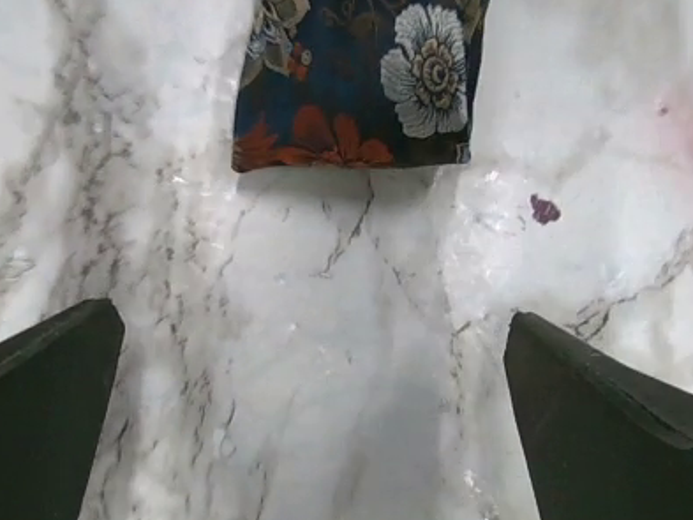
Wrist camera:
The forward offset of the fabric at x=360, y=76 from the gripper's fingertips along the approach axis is 4cm.
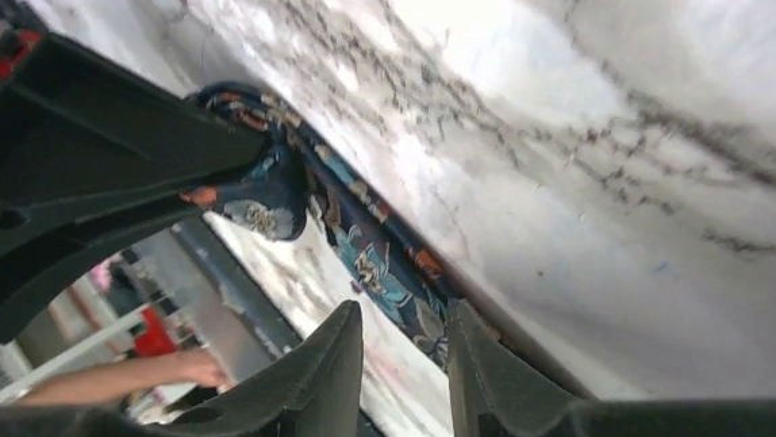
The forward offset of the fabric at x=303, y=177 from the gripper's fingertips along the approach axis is 6cm.
